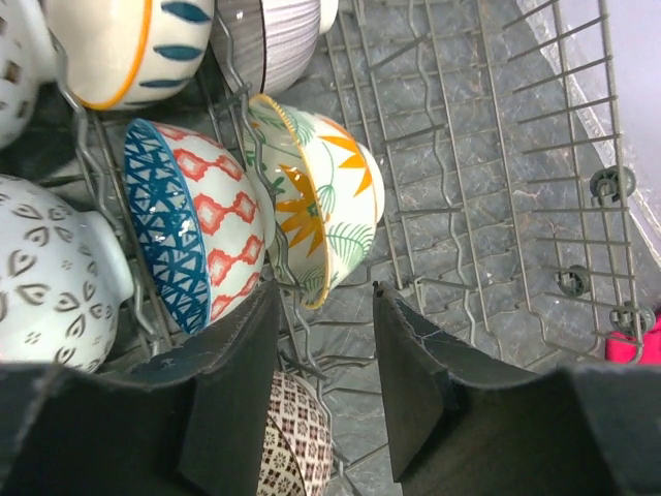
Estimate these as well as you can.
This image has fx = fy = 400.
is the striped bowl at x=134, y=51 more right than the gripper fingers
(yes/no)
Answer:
No
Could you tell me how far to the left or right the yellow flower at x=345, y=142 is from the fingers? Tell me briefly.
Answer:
Close to 10 mm to the right.
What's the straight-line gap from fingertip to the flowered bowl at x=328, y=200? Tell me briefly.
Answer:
My estimate: 50 mm.
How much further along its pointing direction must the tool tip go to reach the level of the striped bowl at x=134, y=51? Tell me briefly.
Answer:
Approx. 93 mm.
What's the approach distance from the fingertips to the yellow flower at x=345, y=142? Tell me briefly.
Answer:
About 85 mm.
